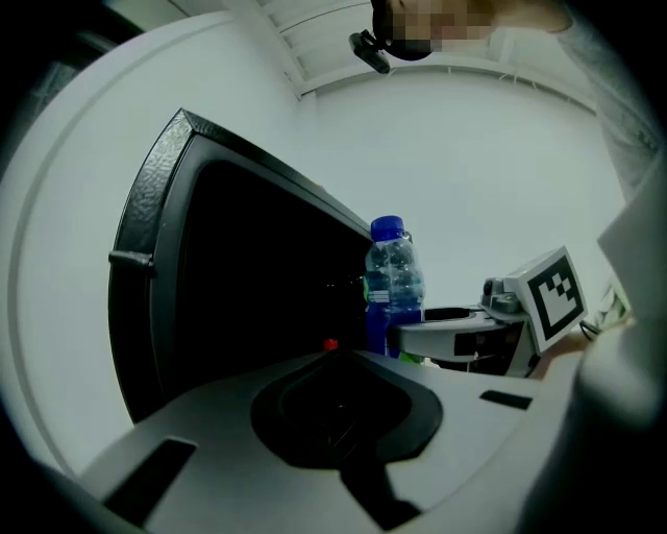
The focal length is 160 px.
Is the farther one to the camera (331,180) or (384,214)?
(331,180)

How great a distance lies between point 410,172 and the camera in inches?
27.58

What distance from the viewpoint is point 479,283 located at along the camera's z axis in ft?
1.831

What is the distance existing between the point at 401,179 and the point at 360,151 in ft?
1.022

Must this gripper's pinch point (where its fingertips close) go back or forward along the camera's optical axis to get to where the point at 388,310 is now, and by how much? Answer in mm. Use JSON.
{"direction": "forward", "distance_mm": 41}

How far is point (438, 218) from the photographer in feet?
2.110

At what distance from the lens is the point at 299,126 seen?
0.924 metres

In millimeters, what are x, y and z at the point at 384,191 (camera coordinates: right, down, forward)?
(250, -387, 730)

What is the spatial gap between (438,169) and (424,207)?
0.250 metres

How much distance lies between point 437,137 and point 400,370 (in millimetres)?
1167

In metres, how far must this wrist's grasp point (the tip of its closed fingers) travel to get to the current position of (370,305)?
0.063

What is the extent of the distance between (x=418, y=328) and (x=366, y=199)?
744mm

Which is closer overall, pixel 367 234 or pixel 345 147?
pixel 367 234

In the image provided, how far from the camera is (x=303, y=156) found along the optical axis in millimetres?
877

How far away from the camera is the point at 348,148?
32.10 inches

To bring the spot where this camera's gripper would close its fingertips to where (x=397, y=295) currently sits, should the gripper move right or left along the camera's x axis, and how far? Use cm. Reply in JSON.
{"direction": "right", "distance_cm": 5.5}

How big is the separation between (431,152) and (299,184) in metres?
0.955

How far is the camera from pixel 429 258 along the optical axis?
0.642m

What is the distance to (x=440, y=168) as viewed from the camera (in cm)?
65.3

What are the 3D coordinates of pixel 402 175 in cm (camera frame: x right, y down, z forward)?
(35.3, -47.8, 71.0)

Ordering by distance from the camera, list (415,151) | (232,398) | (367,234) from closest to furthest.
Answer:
(232,398)
(367,234)
(415,151)

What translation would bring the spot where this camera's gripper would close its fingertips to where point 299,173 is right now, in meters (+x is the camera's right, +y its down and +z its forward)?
(-0.044, -0.149, 0.034)

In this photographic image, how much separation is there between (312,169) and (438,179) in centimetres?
70.6

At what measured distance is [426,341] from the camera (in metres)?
0.123

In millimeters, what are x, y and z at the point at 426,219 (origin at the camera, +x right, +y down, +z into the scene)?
(432, -227, 659)

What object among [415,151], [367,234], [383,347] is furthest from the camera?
[415,151]

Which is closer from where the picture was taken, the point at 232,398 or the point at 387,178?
the point at 232,398
